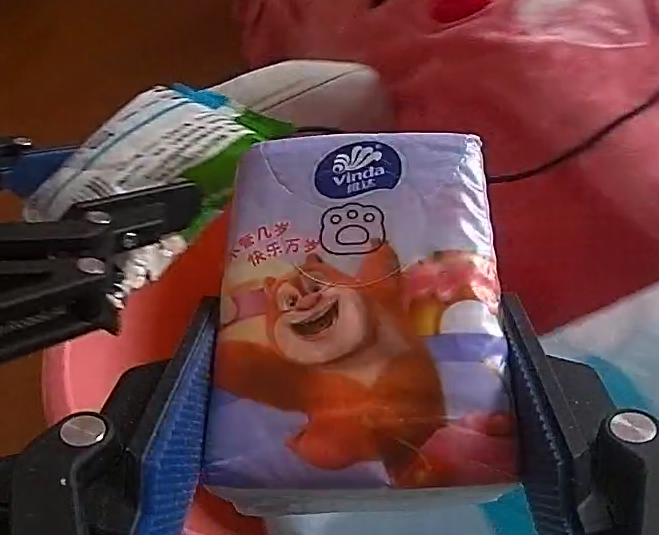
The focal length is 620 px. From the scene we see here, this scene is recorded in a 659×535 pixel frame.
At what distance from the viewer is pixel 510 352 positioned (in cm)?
10.4

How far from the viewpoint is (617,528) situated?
6.8cm

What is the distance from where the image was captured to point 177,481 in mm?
86

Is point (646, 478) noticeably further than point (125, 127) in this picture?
No

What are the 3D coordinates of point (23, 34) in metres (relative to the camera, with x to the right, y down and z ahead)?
(-0.798, -0.560, 1.360)

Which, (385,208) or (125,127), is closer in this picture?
(385,208)

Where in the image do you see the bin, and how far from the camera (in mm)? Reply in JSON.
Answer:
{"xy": [83, 375], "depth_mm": 290}

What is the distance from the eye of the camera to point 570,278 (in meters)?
0.327

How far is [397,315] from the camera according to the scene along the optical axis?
10.5 centimetres

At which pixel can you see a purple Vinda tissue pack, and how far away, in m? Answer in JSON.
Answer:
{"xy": [358, 305], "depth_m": 0.107}

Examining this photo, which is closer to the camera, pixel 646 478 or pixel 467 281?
pixel 646 478

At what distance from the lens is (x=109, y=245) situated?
0.174 meters

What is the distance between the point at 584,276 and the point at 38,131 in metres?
1.140

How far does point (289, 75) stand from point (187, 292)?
0.168 metres

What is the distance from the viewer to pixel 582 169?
0.323m

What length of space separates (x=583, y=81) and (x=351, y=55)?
21.8 centimetres

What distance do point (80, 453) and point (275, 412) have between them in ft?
0.112

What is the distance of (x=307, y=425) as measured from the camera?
0.099 m

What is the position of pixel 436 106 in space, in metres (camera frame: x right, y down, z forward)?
(0.075, -0.111, 0.415)
